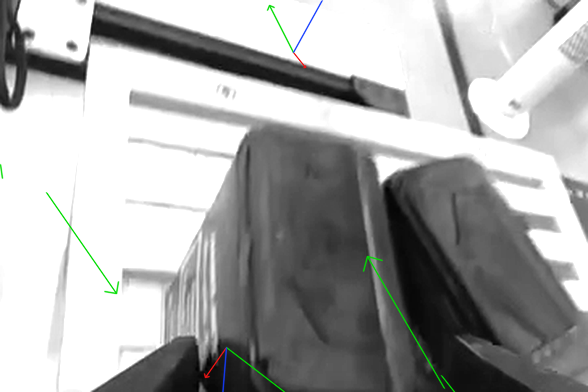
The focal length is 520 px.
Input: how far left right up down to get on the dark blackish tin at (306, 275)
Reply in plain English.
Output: 0 centimeters to the left and 2 centimeters up to line up with the dark blackish tin at (306, 275).
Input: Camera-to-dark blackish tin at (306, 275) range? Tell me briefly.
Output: 10 centimeters from the camera.
